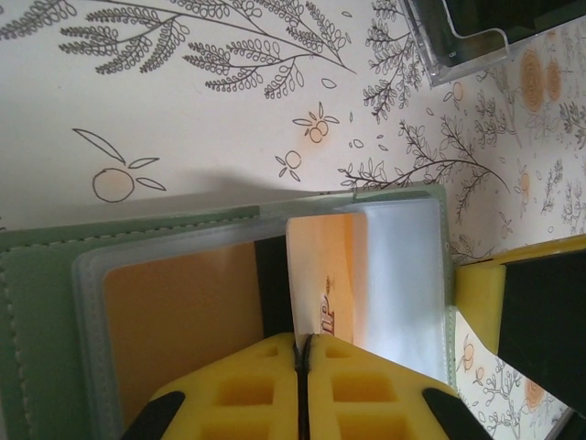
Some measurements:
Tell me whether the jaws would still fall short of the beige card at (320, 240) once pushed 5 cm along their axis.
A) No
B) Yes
A) No
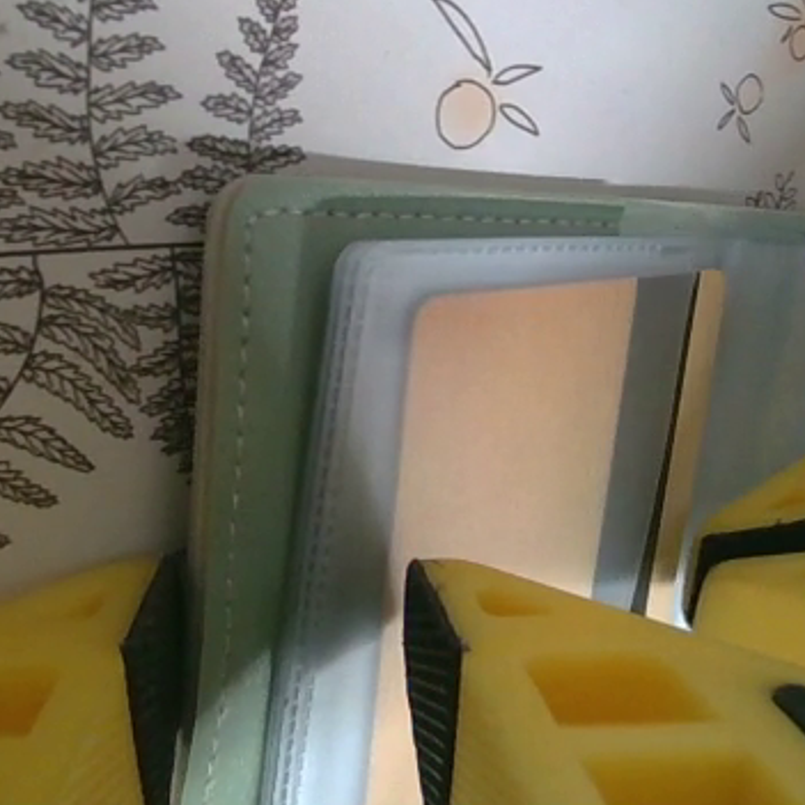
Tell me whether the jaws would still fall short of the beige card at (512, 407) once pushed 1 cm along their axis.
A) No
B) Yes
B) Yes
